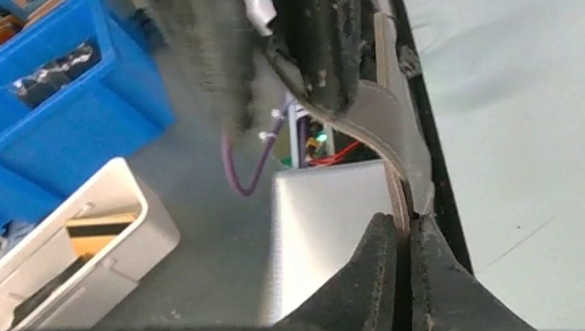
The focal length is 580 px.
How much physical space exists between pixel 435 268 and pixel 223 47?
0.052 metres

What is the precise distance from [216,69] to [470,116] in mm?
437

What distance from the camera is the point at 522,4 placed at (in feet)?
1.752

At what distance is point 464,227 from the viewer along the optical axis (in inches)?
17.79

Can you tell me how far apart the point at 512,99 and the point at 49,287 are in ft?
1.614

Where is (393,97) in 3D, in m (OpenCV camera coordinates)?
(0.024, -0.016, 0.137)

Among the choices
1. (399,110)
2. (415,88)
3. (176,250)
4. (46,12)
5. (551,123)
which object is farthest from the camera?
(46,12)

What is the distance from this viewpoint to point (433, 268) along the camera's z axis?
101 millimetres

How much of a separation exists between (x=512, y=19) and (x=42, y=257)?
1.706ft

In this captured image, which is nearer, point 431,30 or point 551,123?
point 551,123

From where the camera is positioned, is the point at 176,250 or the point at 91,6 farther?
the point at 91,6

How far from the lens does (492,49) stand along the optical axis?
0.526m

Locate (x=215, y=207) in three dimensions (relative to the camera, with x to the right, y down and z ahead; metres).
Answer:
(-0.073, 0.041, 0.605)

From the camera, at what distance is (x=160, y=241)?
58.4 centimetres

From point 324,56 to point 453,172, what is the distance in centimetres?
40.0

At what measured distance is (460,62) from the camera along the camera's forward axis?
539mm

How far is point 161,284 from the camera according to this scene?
58.8cm

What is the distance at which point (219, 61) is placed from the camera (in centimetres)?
9.9

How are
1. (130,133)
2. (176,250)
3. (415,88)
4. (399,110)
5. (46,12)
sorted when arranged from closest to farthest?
1. (399,110)
2. (415,88)
3. (176,250)
4. (130,133)
5. (46,12)

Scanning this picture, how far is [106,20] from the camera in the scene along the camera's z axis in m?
0.681

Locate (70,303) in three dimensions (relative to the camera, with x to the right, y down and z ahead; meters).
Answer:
(-0.196, 0.125, 0.575)

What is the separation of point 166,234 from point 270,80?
19.62 inches
